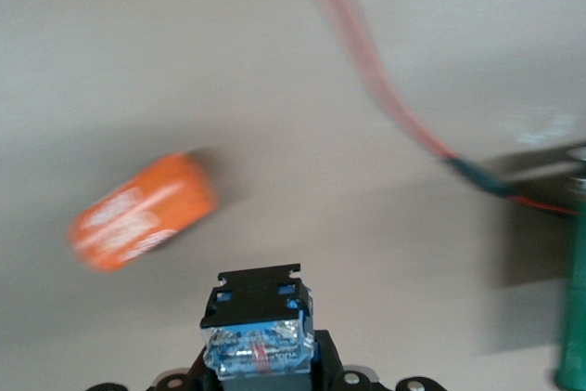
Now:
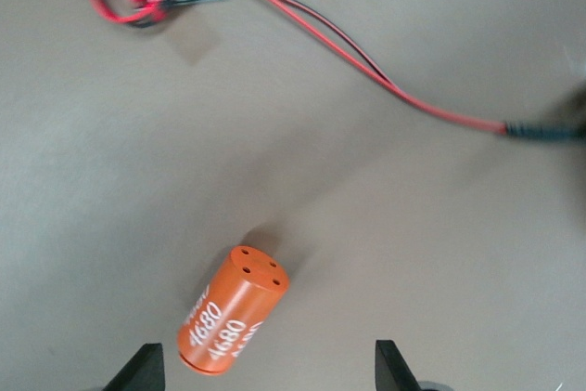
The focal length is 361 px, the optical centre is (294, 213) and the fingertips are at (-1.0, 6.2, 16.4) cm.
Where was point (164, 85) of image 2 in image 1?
out of view
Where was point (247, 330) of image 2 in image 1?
[159, 229]
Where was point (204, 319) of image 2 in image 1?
[117, 203]
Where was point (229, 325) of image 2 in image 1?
[143, 216]
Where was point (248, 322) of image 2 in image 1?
[164, 222]
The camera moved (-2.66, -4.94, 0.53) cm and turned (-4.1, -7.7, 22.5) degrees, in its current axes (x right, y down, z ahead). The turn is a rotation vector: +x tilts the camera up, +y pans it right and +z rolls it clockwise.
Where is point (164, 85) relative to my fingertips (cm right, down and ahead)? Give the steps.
Same point in image 1: out of view, so can't triangulate
Depth ≈ 20.5 cm
Right of the camera = (x - centre x) * depth / focal length = (164 - 294) * 20.5 / 361 = -7.4 cm
Down from the camera = (y - centre y) * depth / focal length = (85 - 213) * 20.5 / 361 = -7.3 cm
Offset = (right, down, depth) - fingertips = (-7.4, -7.3, 20.5) - (-1.0, 6.2, 16.4) = (-6.4, -13.5, 4.1) cm
Would closing now pinch that exact spot? no
